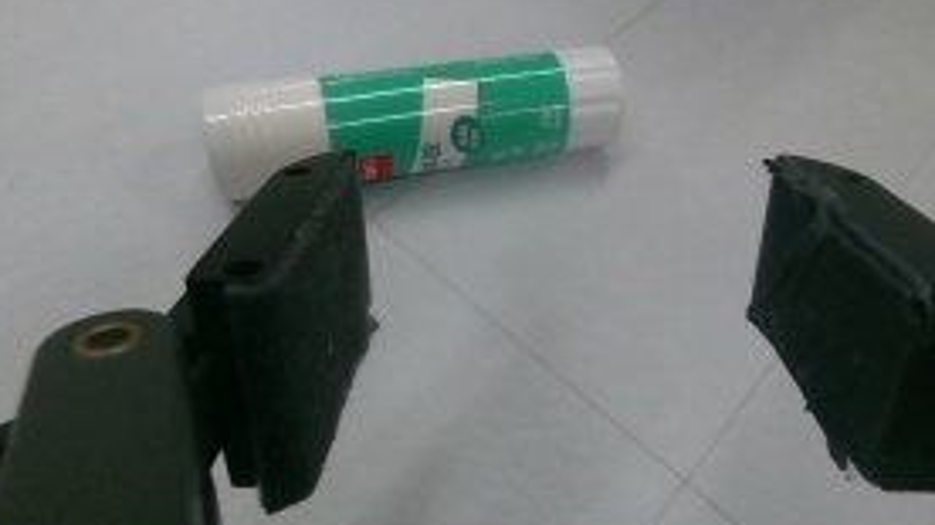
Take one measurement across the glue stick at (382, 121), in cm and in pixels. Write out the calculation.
Physical size ≈ 9.5 cm
Endpoints: (207, 148), (622, 86)
Apparent size = √((622 - 207)² + (148 - 86)²) = 420 px
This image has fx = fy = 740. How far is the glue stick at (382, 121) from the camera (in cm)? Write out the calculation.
Depth = focal length · physical size / apparent size = 740 · 9.5 / 420 = 16.7 cm
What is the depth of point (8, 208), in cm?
16.5
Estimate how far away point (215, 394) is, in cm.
8.2
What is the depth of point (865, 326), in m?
0.08
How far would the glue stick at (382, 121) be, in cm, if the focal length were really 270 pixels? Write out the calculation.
Depth = focal length · physical size / apparent size = 270 · 9.5 / 420 = 6.1 cm
